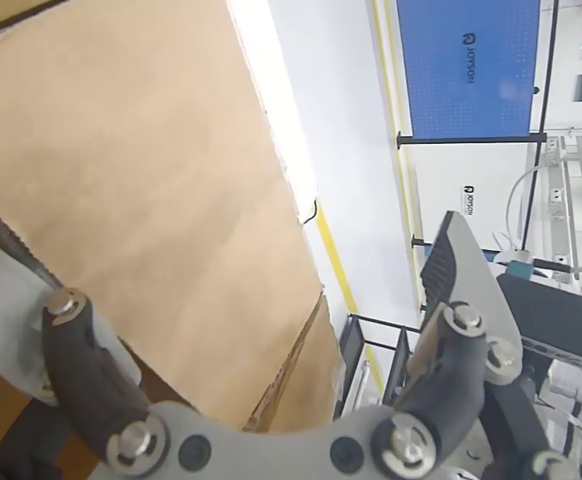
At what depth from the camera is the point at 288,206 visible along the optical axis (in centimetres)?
21.4

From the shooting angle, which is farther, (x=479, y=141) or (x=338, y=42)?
(x=479, y=141)

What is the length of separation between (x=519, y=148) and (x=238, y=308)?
3.46 meters

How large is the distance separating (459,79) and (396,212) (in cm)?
129.2

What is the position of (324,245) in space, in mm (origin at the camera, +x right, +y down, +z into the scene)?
(220, 36, 2369)

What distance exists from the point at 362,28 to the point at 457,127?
121.7cm

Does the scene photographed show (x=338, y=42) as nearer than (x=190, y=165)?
No

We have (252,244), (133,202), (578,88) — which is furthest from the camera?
(578,88)

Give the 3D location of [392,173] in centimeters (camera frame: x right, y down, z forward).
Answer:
(92.3, -60.2, 324.1)

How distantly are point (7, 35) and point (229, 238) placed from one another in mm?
115

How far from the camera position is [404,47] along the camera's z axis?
8.551 feet

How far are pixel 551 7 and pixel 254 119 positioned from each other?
281.6cm

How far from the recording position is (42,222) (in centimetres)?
9.5

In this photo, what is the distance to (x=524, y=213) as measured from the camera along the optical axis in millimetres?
3404

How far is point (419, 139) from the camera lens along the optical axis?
3206 millimetres

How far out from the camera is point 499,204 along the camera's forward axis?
3408mm

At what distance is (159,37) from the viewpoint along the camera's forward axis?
11.2cm

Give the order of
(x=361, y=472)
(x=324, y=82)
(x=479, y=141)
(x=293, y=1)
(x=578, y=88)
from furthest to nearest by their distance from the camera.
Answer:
1. (x=578, y=88)
2. (x=479, y=141)
3. (x=324, y=82)
4. (x=293, y=1)
5. (x=361, y=472)

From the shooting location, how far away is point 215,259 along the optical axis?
0.17m

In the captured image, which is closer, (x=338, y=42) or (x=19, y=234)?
(x=19, y=234)

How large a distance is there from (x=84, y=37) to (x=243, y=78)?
7.7 cm

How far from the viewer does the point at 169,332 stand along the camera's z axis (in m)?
0.15

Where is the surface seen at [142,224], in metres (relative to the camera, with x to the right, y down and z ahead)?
(-0.053, -0.005, 0.125)
